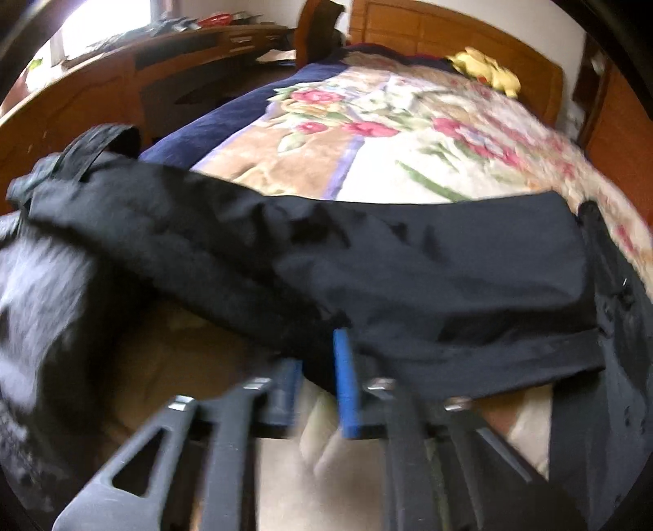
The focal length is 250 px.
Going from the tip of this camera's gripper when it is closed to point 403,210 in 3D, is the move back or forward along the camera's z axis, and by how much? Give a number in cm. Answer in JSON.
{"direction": "forward", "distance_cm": 3.4}

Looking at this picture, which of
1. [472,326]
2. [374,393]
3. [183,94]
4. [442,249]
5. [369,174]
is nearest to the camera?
[374,393]

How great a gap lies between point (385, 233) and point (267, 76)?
3.267ft

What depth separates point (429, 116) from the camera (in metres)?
0.339

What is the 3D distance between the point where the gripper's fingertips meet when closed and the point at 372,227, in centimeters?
7.7

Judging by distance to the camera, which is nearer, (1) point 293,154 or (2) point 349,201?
(2) point 349,201

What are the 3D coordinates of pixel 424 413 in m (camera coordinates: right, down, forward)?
(0.031, 0.041, 0.061)

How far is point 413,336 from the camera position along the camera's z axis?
4.86 inches

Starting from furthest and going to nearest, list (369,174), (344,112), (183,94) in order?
(183,94) → (344,112) → (369,174)

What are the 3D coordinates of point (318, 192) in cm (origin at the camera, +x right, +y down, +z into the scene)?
(0.0, -5.9, 17.5)

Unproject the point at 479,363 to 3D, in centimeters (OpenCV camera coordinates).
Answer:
(9.0, 4.9, 11.3)

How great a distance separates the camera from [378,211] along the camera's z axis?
0.535 ft

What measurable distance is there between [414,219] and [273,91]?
40.0 cm

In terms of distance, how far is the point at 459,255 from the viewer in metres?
0.151

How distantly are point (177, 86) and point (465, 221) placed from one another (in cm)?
111.0

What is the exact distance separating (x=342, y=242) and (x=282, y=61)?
1.205 meters

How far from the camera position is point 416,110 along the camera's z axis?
0.351m

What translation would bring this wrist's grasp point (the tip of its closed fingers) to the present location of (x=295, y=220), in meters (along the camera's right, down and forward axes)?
(-0.014, -0.067, 0.015)

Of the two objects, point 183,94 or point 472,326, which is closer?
point 472,326

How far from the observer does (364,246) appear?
148 mm

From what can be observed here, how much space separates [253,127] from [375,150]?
14.7 cm

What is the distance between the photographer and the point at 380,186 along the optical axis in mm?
185

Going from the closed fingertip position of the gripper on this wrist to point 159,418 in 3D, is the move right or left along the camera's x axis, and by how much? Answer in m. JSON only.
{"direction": "left", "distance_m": 0.046}

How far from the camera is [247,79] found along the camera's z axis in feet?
2.573

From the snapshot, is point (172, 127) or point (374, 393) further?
point (172, 127)

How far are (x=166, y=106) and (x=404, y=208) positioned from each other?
1.023 m

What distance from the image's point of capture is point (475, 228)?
164 millimetres
